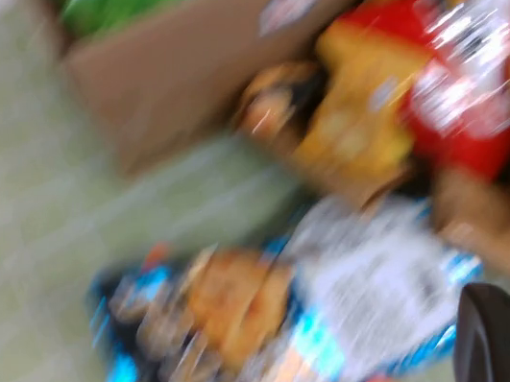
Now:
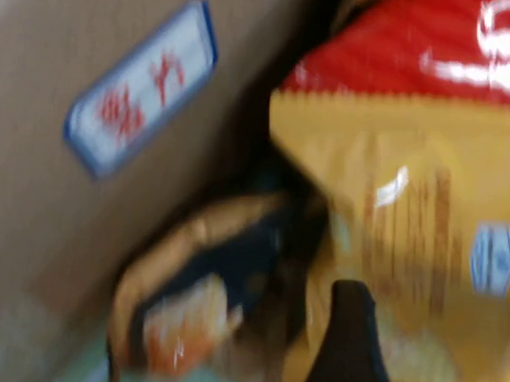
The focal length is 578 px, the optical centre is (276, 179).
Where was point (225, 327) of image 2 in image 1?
[282, 110]
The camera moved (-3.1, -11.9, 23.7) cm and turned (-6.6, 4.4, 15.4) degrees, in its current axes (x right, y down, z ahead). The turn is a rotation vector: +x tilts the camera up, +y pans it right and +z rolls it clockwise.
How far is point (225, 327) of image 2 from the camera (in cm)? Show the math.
In image 1: (282, 110)
Lens distortion: small
Corrected for the turn = (282, 110) rotated by (6.6, -4.4, -15.4) degrees = (210, 49)
Disparity in y = 49 - 327 = -278 px
Pixels from centre = 49 - 179 = -130 px
Depth = (focal length × move down - pixels from centre × move ahead) / disparity = (578 × (-11.9) - (-130) × 23.7) / (-278) = (-6878.2 - (-3081)) / (-278) = -3797.2 / (-278) = 13.7 cm
